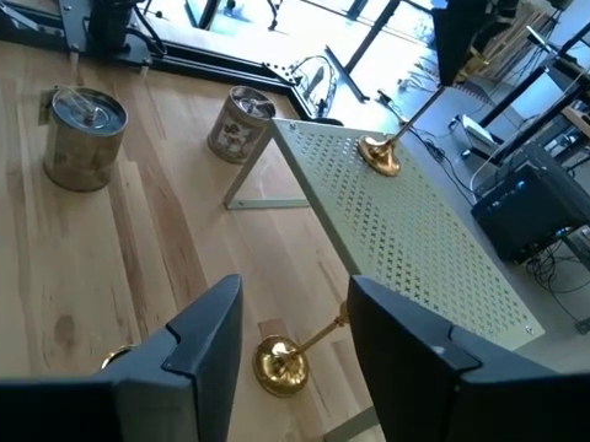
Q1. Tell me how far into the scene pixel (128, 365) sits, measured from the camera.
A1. 59mm

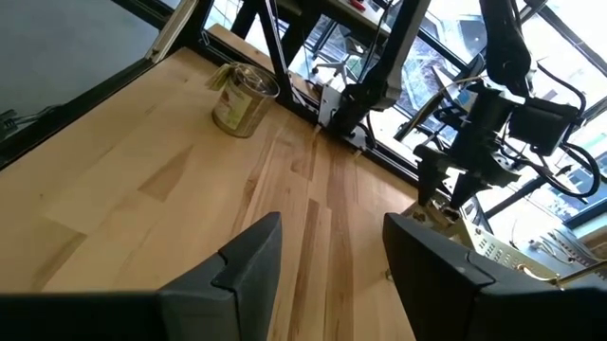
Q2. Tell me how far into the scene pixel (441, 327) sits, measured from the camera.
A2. 70mm

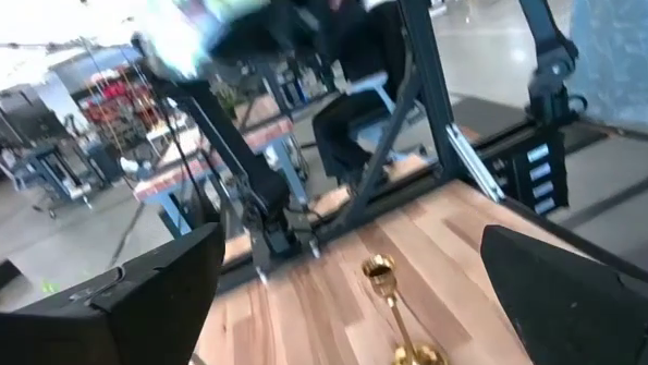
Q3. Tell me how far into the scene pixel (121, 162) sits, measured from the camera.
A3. 4798mm

